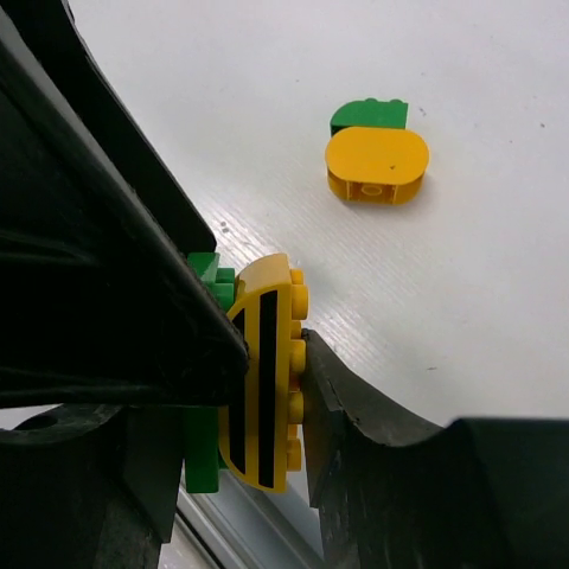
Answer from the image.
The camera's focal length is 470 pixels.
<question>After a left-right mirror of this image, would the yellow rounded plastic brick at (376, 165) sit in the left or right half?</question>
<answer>left</answer>
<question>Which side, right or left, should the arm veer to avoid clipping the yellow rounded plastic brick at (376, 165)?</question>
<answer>left</answer>
